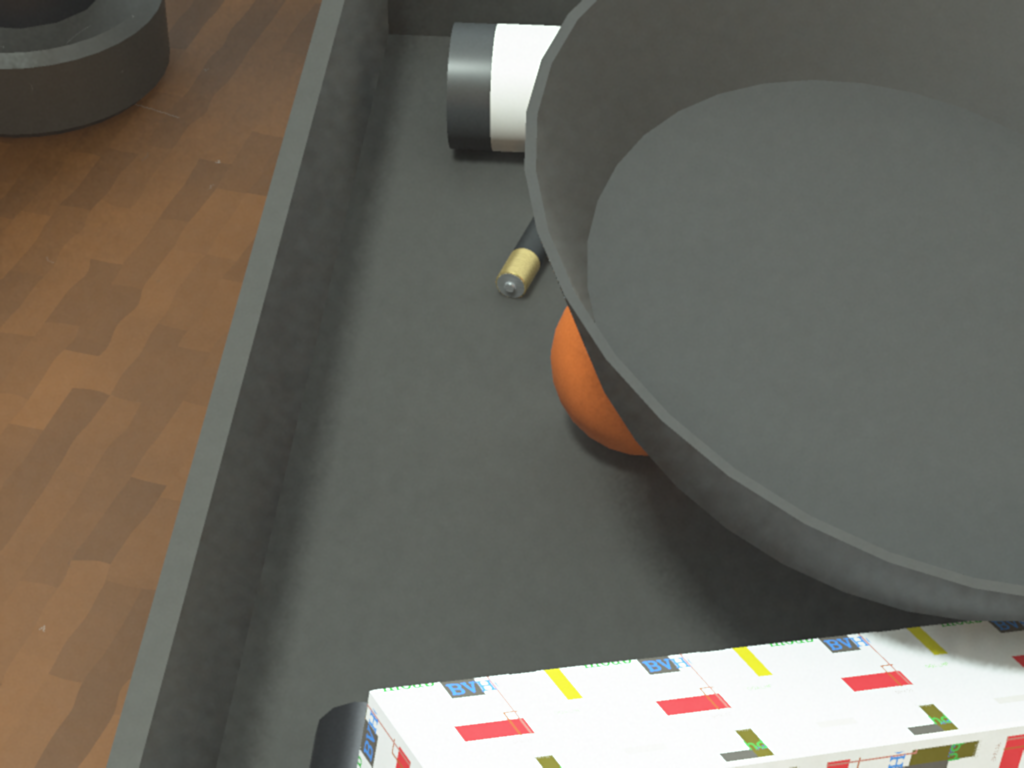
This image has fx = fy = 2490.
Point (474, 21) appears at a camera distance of 93 cm.
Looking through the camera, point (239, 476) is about 66 cm away.
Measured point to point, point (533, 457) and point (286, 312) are 9 cm apart.
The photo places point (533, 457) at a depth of 75 cm.
